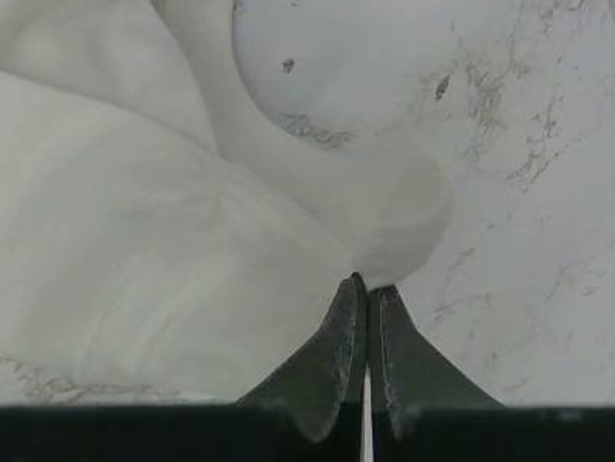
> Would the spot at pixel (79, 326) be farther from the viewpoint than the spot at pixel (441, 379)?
Yes
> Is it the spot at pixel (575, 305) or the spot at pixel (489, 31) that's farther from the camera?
spot at pixel (575, 305)
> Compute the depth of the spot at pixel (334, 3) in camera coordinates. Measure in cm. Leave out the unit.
27.2
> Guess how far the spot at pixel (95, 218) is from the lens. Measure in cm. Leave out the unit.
20.7
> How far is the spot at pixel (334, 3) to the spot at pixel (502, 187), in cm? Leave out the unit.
13.5
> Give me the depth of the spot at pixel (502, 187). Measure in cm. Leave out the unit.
32.4
